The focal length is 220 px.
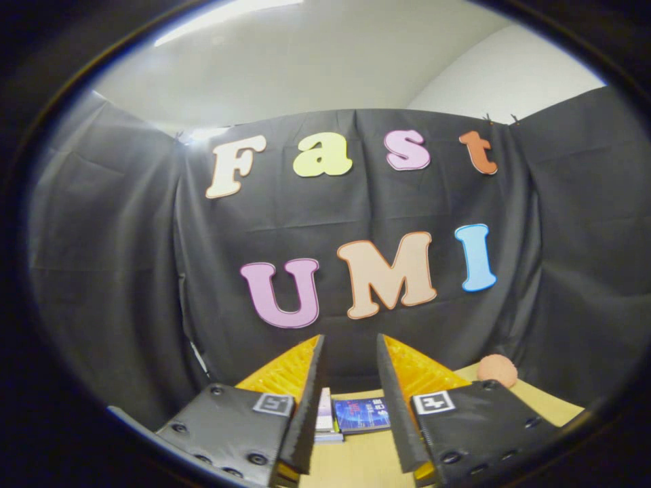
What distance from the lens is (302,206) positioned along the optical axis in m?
0.859

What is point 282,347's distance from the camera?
80.9 centimetres

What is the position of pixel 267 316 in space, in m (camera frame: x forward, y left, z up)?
(0.825, 0.240, -0.324)

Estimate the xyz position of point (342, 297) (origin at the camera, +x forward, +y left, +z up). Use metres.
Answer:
(0.813, -0.059, -0.229)

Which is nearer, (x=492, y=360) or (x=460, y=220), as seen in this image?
(x=492, y=360)

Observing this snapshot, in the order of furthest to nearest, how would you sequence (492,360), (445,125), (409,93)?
(409,93), (445,125), (492,360)

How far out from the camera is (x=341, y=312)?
0.807 m

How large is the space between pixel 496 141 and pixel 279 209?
4.266 ft

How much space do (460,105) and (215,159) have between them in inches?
73.70

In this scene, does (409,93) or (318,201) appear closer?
(318,201)

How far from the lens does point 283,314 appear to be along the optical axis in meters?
0.822

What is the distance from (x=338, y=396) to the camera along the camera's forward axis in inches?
25.49

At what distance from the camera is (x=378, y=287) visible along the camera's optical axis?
2.622 feet

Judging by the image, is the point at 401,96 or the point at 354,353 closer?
the point at 354,353

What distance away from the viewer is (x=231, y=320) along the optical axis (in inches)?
32.58

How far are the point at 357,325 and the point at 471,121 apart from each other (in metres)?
1.482

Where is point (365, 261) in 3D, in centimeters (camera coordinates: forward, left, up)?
(81.3, -14.6, -7.3)

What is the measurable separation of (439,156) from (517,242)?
616 millimetres

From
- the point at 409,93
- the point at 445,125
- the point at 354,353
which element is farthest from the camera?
the point at 409,93

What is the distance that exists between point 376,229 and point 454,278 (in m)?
0.405

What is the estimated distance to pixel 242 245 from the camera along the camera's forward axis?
860mm

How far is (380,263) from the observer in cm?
80.9

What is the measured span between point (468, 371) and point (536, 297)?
563mm
